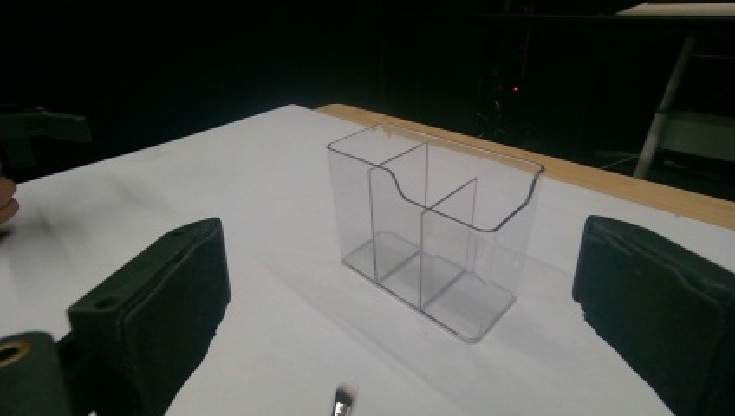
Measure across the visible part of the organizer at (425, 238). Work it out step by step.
Physical size ≈ 11.4 cm
Edges: (401, 299), (443, 139)
Size in pixels = sqrt((443 - 401)^2 + (299 - 139)^2) = 165 px
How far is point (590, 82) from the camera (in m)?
1.538
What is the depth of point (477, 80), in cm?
160.5
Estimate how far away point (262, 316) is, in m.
0.266
